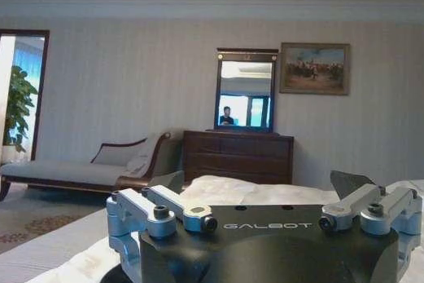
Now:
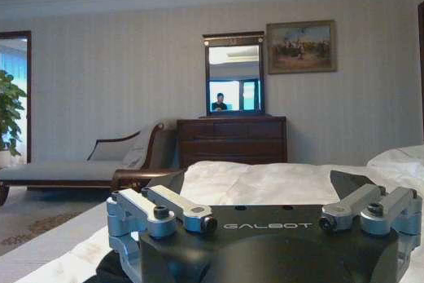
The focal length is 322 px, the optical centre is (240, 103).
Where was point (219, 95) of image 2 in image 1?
[226, 108]
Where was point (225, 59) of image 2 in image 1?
[237, 73]
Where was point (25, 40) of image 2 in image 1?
[43, 39]
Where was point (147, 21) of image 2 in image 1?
[164, 30]
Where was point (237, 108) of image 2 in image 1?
[244, 123]
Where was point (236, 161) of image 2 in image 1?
[240, 177]
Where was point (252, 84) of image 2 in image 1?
[261, 101]
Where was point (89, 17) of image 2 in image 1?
[108, 22]
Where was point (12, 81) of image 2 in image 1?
[25, 78]
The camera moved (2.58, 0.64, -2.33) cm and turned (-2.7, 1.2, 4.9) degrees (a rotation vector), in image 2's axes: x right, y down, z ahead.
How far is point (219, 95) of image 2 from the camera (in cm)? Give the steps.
Match in image 1: (226, 108)
Lens distortion: small
With the camera's turn undone = (226, 108) rotated by (2.7, -1.2, -4.9) degrees = (219, 94)
Disparity in y = 94 - 95 = -1 px, too small to triangulate
Estimated depth ≈ 380.5 cm
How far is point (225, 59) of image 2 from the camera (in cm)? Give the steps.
Match in image 1: (237, 73)
Lens distortion: small
With the camera's turn undone = (237, 73) rotated by (2.7, -1.2, -4.9) degrees = (227, 58)
Disparity in x = 227 - 225 = 2 px, too small to triangulate
Estimated depth ≈ 380.9 cm
